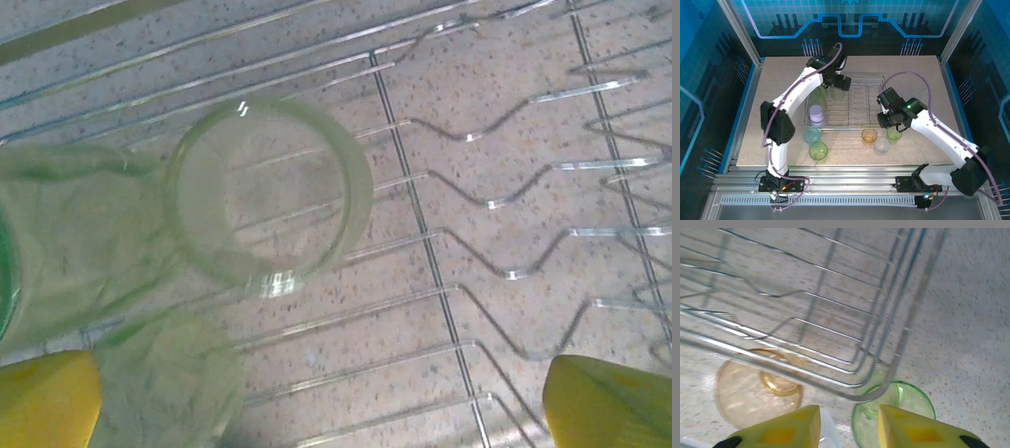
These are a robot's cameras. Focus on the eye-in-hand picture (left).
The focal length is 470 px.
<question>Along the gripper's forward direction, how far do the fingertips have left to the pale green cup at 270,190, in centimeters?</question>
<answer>roughly 18.3 centimeters</answer>
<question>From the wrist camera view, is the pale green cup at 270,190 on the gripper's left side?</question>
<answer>yes</answer>
